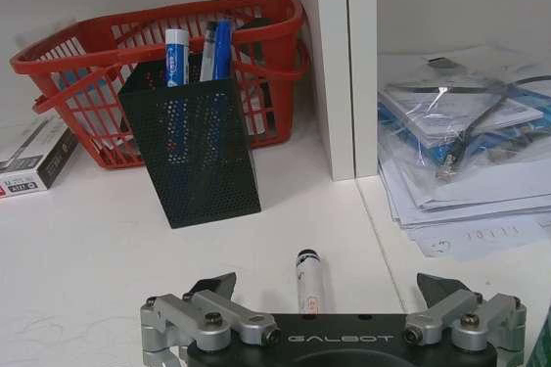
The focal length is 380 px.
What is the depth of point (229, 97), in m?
0.247
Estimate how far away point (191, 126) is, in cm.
25.2
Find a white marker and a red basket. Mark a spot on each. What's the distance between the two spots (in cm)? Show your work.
White marker: pixel (310, 283), depth ≈ 22.0 cm
Red basket: pixel (79, 64), depth ≈ 29.3 cm
Offset in the image plane ≈ 23.3 cm
Depth offset = 29.3 - 22.0 = 7.3 cm
Straight-line distance = √(offset in the image plane² + depth offset²) = √(23.3² + 7.3²) = 24.4 cm
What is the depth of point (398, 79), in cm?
39.9
